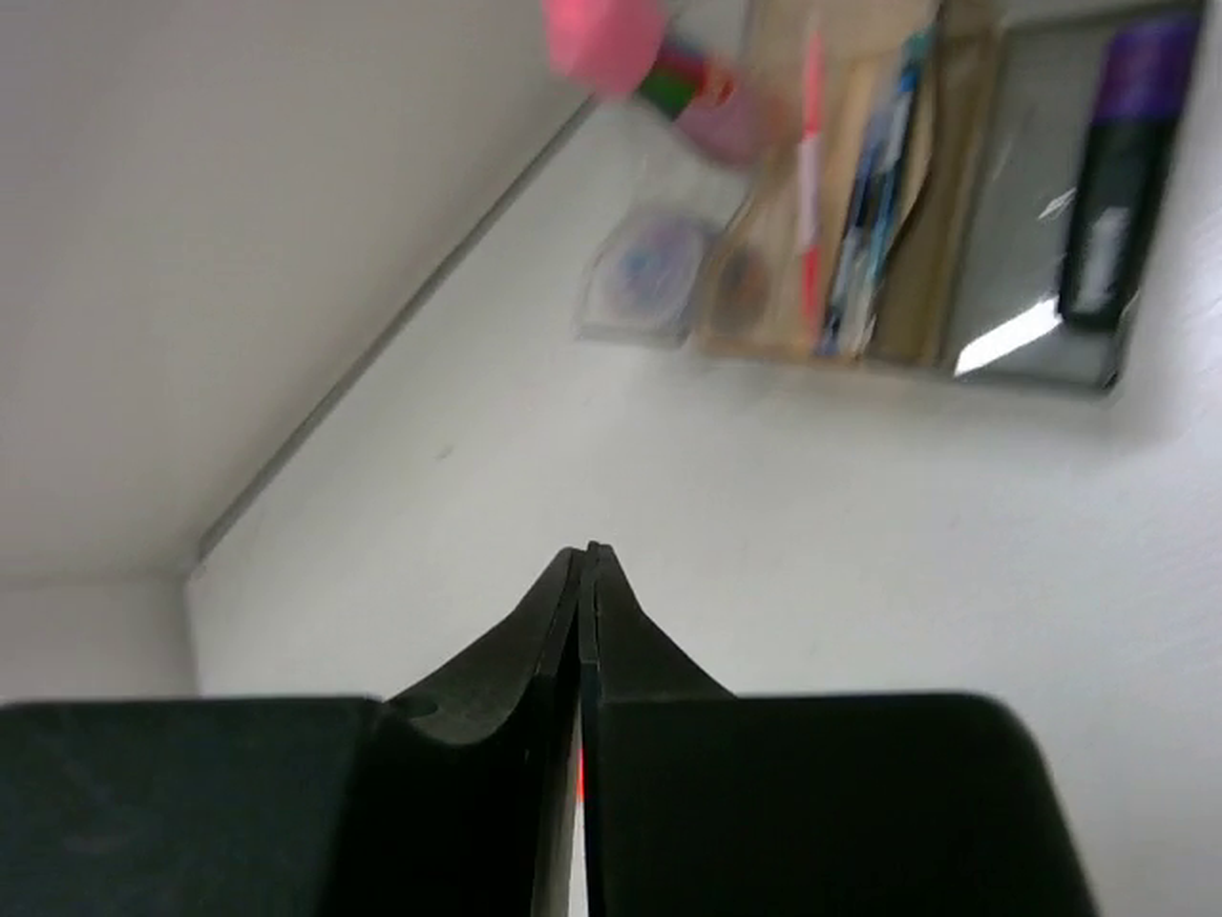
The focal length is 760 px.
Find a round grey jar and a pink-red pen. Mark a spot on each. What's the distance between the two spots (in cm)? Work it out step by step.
Round grey jar: pixel (650, 268), depth ≈ 35.7 cm
Pink-red pen: pixel (812, 172), depth ≈ 33.6 cm
Offset in the image plane ≈ 8.1 cm
Depth offset = 35.7 - 33.6 = 2.1 cm
Distance = sqrt(offset in the image plane^2 + depth offset^2) = sqrt(8.1^2 + 2.1^2) = 8.4 cm
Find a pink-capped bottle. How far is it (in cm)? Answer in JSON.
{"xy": [608, 39], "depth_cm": 28.9}
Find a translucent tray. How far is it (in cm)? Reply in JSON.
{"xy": [898, 356], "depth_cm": 32.4}
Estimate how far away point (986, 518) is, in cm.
30.4
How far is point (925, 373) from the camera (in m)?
0.32
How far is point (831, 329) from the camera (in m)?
0.34
